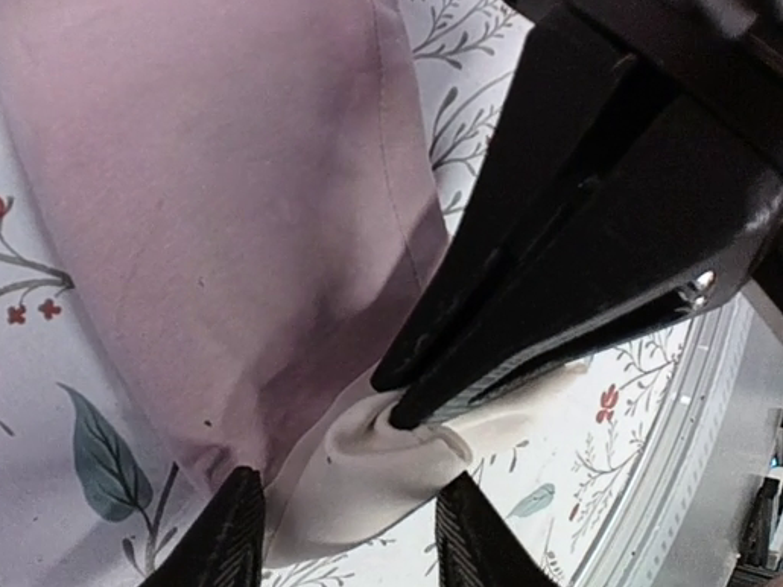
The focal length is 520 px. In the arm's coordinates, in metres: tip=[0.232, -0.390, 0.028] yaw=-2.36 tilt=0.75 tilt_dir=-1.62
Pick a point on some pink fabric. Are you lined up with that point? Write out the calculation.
Pink fabric: at (190, 28)
Where the gripper would land if it went straight down: (351, 489)
Gap right in the image ≈ -0.026 m
Gap up in the image ≈ 0.095 m
Image right, in the arm's axes = (cos(yaw), sin(yaw)) = (cos(-2.36), sin(-2.36)) = (-0.710, -0.704)
Image up, in the arm's axes = (-sin(yaw), cos(yaw)) = (0.704, -0.710)
Move = gap right × image right + gap up × image up = -0.026 × (-0.710, -0.704) + 0.095 × (0.704, -0.710) = (0.085, -0.049) m
Target = tip + move = (0.232, -0.390) + (0.085, -0.049) = (0.317, -0.439) m
Length of the move = √(0.085² + (-0.049)²) = 0.098 m
Lined up (within 0.02 m)? 0.098 ≥ 0.02, so no
